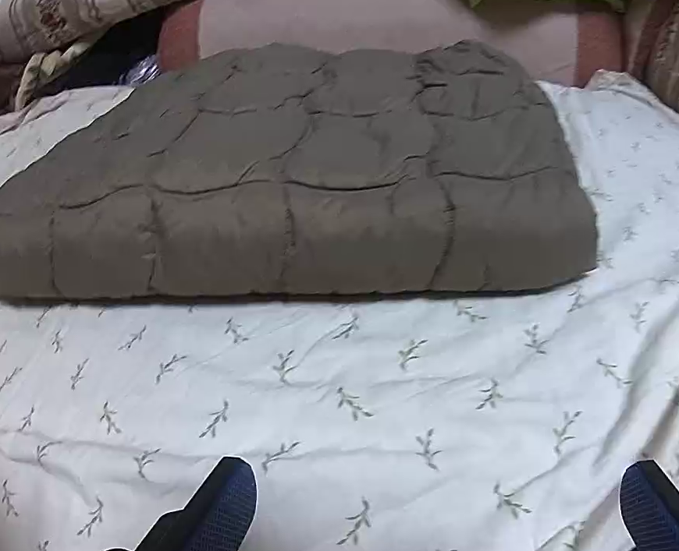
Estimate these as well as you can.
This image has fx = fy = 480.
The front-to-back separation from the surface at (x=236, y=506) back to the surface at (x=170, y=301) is 25.7 centimeters.
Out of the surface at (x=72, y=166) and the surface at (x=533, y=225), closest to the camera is the surface at (x=533, y=225).
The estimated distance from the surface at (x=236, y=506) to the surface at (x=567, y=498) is 18.8 centimeters.
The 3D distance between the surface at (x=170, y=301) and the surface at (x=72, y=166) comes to 16.3 centimeters.
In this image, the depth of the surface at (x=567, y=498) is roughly 20.8 centimeters.
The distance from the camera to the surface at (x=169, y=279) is 32.7 centimeters.
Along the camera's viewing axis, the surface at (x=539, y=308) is 30.6 centimeters out.
